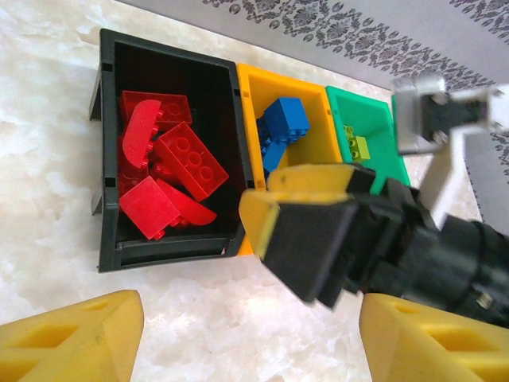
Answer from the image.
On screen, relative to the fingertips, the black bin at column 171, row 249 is higher.
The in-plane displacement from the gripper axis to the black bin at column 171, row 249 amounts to 66 mm to the left and 83 mm down.
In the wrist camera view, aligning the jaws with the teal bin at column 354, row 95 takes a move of 128 mm to the right and 12 mm up.
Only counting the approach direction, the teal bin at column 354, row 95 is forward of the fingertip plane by 336 mm.
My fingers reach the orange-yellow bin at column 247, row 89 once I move 4 mm to the left, 30 mm up and 241 mm forward.
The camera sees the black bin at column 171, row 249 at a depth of 259 mm.
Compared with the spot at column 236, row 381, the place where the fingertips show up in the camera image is higher.
